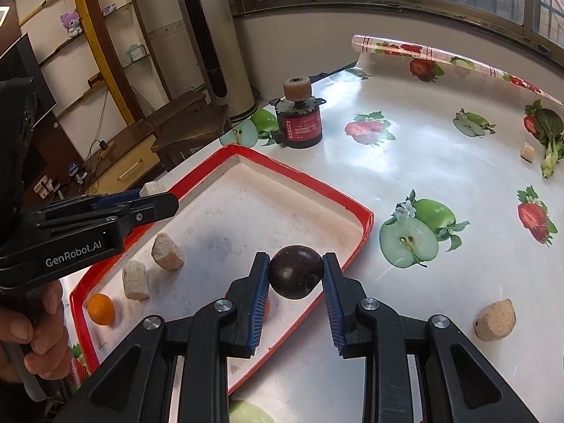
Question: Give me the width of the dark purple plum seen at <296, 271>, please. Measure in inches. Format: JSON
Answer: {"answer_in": 1.0}

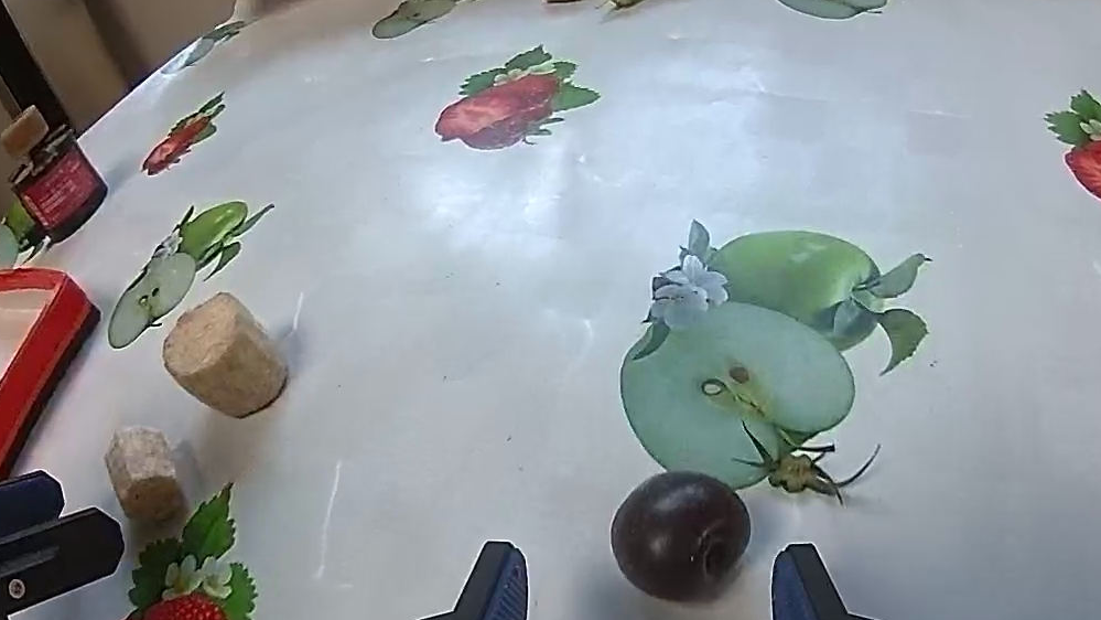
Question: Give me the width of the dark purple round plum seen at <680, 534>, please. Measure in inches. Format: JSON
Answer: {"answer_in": 1.1}

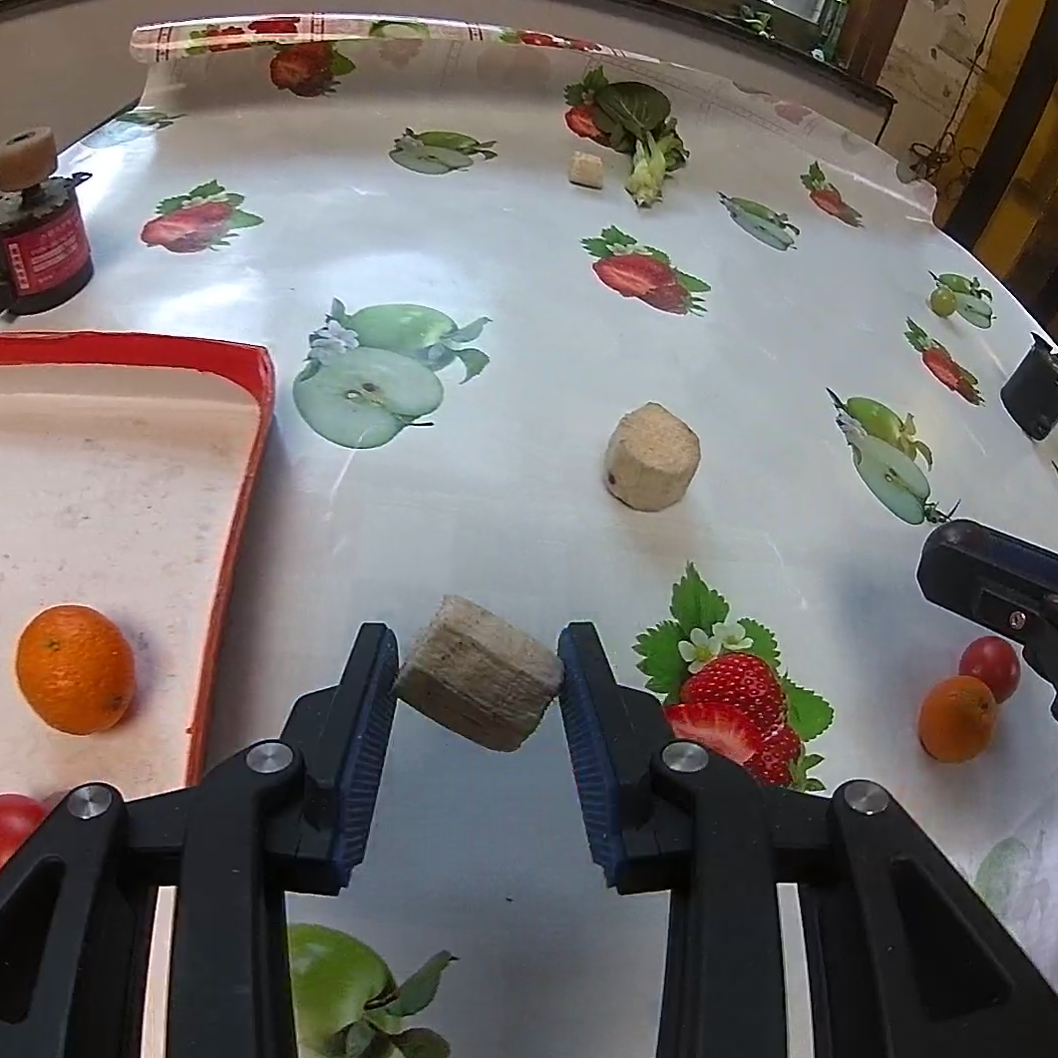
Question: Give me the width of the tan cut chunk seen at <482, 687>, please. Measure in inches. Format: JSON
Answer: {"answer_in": 1.1}

